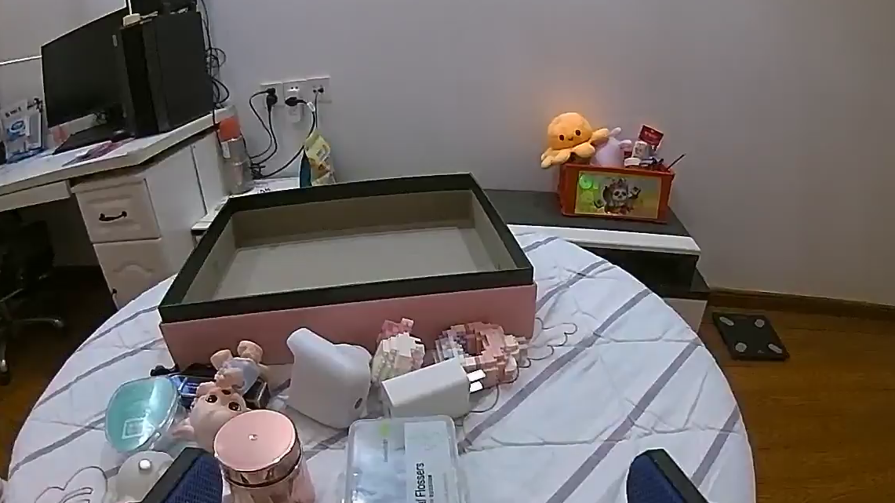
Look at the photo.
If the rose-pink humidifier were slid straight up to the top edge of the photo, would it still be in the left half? yes
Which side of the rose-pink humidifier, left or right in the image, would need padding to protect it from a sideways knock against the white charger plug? right
